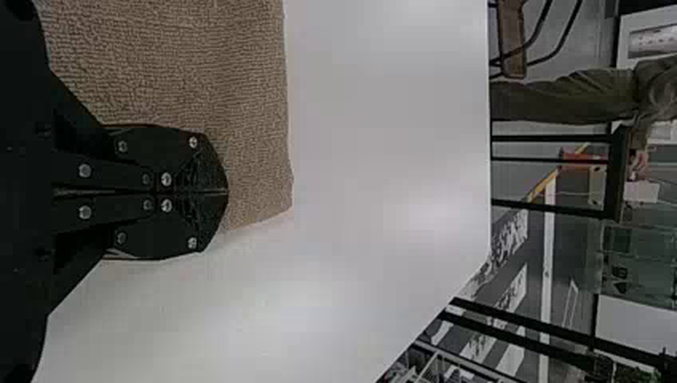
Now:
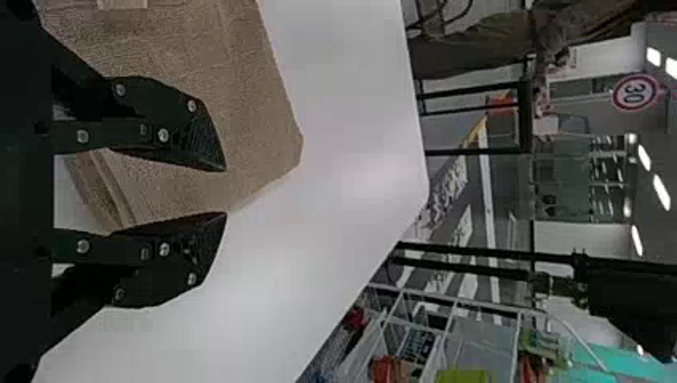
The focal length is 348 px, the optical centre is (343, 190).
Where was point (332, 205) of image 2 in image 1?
[359, 256]
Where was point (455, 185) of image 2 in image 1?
[513, 240]
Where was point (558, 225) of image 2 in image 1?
[627, 305]
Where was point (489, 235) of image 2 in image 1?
[544, 301]
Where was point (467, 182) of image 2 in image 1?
[526, 239]
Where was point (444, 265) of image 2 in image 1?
[487, 329]
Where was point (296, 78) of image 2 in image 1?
[334, 79]
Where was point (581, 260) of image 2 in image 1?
[672, 364]
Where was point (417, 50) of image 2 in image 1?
[495, 92]
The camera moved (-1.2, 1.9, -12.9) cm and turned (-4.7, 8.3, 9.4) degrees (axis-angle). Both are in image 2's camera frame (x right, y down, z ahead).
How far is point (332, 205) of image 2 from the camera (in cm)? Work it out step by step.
In image 1: (359, 256)
Lens distortion: small
Without the rotation = (359, 256) rotated by (4.7, -8.3, -9.4) degrees = (317, 228)
Shift in y = 228 - 205 = 23 px
Pixels from centre = 228 - 190 = 38 px
Depth = (focal length * move down - pixels from centre * move ahead) / shift = (348 * 1.9 - 38 * (-12.9)) / 23 = (661.2 - (-490.2)) / 23 = 1151.4 / 23 = 50.1 cm
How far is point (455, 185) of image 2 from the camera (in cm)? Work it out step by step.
In image 1: (513, 240)
Lens distortion: small
Without the rotation = (513, 240) rotated by (4.7, -8.3, -9.4) degrees = (457, 187)
Shift in x = 457 - 455 = 2 px, too small to triangulate
Depth ≈ 397.5 cm
